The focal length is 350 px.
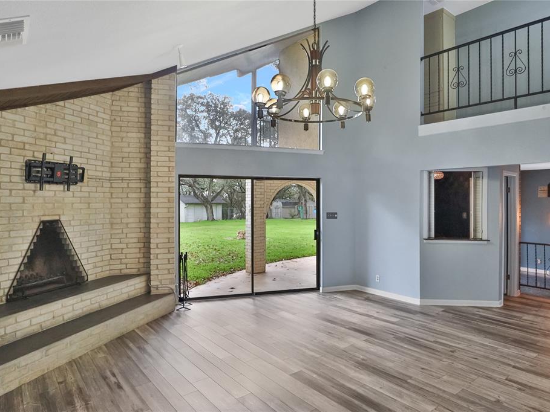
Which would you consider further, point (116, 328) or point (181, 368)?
point (116, 328)

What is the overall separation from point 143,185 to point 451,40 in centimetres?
601

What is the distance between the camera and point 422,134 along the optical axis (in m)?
5.43

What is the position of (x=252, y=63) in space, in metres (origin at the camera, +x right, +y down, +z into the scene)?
(-0.39, -2.55, 6.19)

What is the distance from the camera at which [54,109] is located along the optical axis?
4.46 m

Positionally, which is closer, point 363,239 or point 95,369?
point 95,369

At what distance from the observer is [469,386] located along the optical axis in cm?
305

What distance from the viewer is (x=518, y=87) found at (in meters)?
5.84

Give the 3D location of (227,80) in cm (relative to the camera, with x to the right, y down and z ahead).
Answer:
(-82, -220, 610)

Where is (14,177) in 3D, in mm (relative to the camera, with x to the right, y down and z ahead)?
(-2914, -321, 3991)

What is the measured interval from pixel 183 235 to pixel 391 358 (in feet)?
12.3

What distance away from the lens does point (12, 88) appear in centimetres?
347

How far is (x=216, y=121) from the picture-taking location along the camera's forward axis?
6038 millimetres

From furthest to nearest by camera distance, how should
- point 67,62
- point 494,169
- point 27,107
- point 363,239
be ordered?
1. point 363,239
2. point 494,169
3. point 27,107
4. point 67,62

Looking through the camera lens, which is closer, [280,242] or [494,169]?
[494,169]

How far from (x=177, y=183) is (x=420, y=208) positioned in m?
3.99

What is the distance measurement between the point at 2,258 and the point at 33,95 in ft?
5.86

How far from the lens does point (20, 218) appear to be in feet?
13.3

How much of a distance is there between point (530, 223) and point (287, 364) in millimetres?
7980

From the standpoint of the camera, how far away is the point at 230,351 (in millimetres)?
3892

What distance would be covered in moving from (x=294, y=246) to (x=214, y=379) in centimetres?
363

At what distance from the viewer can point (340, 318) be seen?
16.2ft

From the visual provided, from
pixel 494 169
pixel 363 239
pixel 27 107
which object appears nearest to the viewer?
pixel 27 107
